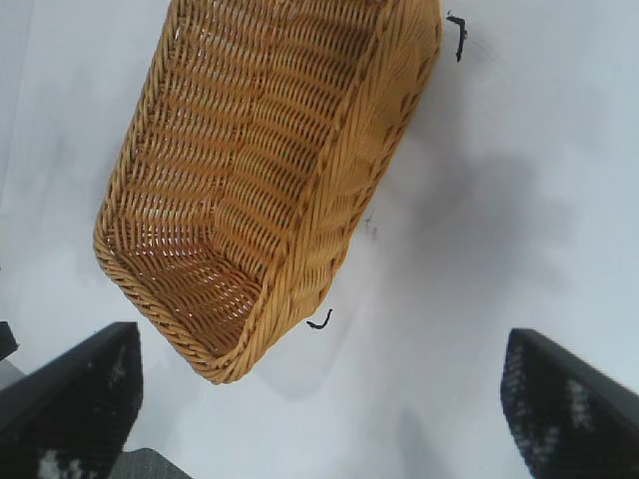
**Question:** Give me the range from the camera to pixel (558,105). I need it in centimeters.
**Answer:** ~27.2 cm

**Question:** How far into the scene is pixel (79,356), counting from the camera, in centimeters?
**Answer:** ~10.0 cm

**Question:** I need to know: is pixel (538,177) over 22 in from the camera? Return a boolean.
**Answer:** false

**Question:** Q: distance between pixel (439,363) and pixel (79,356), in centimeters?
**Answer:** ~24.1 cm

